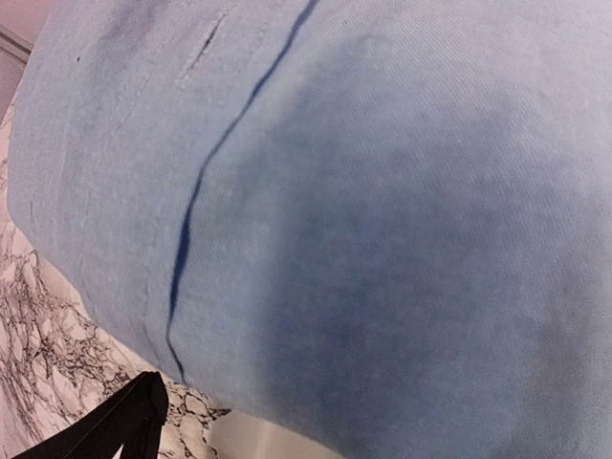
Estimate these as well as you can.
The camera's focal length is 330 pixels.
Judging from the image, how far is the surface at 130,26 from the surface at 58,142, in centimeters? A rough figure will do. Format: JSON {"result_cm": 3}
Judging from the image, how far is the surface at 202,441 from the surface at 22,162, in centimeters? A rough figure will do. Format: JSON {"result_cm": 13}
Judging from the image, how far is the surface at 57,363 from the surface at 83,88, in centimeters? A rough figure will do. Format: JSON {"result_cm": 20}
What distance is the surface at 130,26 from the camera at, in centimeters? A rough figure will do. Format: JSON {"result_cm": 6}
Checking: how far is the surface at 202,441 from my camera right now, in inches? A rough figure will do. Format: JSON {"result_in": 5}
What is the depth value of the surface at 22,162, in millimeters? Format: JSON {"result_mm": 80}
